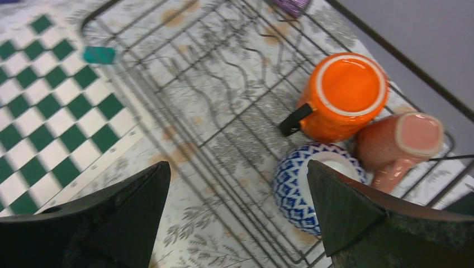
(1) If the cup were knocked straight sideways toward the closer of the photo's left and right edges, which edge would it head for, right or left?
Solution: right
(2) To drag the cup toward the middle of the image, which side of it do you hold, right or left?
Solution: left
